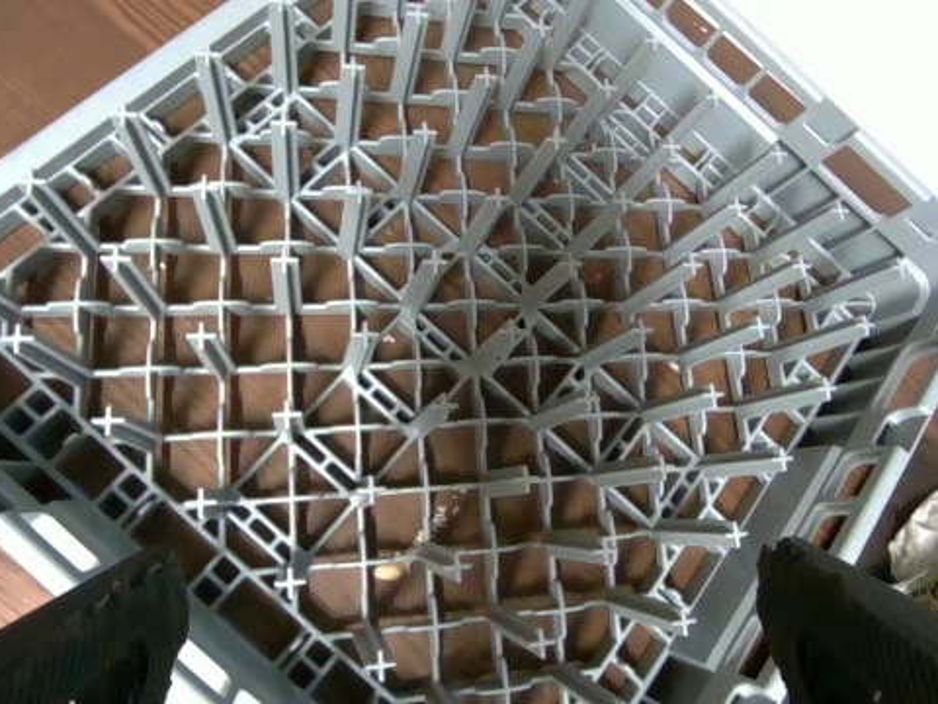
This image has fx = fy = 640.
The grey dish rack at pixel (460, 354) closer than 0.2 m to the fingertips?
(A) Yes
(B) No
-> (B) No
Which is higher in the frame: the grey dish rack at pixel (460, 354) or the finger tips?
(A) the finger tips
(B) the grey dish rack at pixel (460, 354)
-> (B) the grey dish rack at pixel (460, 354)
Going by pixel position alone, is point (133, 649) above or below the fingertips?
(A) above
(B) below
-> (B) below
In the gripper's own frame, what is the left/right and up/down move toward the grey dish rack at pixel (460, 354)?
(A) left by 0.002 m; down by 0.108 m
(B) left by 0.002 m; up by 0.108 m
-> (A) left by 0.002 m; down by 0.108 m
